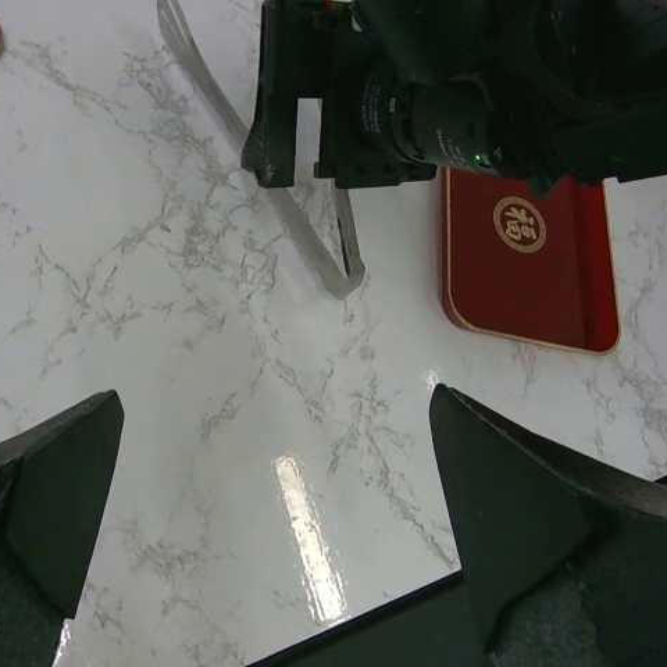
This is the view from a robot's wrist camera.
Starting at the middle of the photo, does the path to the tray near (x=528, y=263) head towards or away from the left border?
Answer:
away from
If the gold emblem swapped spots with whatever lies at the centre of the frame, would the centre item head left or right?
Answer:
right
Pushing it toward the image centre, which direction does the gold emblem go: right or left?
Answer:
left
